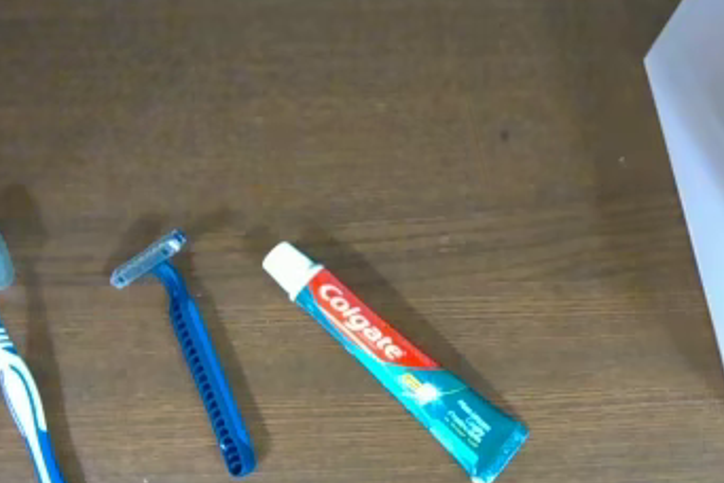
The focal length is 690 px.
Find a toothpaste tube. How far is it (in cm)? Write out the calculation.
Pixel: (477, 433)
Endpoints: (288, 243), (506, 462)
Size in pixels = √((506 - 288)² + (462 - 243)²) = 309 px
Actual size ≈ 14.1 cm
Depth = focal length × actual size / size in pixels = 690 × 14.1 / 309 = 31.5 cm
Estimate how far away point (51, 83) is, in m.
0.338
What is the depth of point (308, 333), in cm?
32.7
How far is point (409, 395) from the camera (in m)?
0.309
